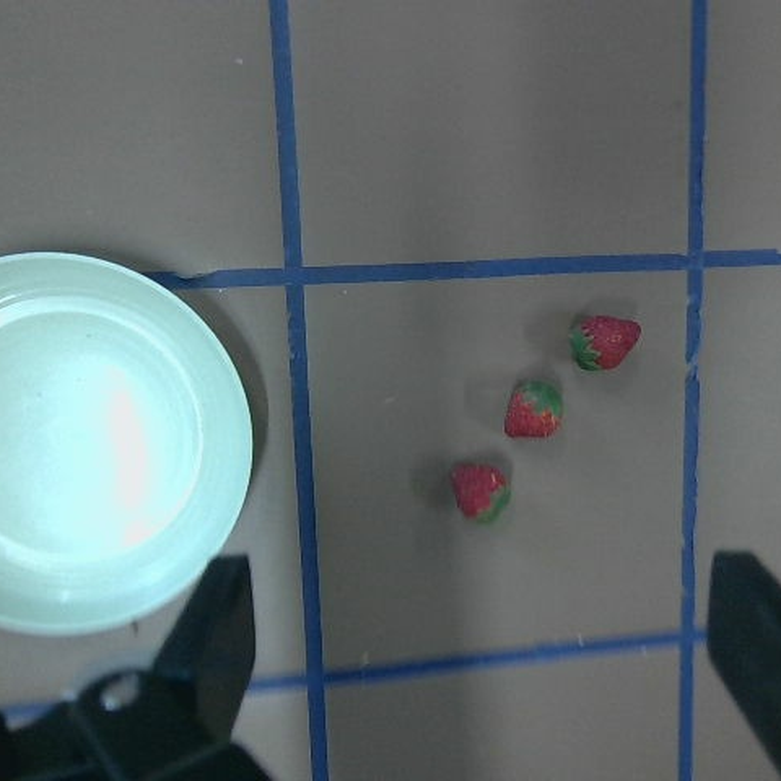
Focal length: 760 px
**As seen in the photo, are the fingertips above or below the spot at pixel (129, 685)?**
above

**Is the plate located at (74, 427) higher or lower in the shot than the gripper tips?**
higher

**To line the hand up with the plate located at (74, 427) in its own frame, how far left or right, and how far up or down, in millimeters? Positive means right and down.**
(-207, 35)

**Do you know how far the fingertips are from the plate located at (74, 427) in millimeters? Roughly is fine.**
323

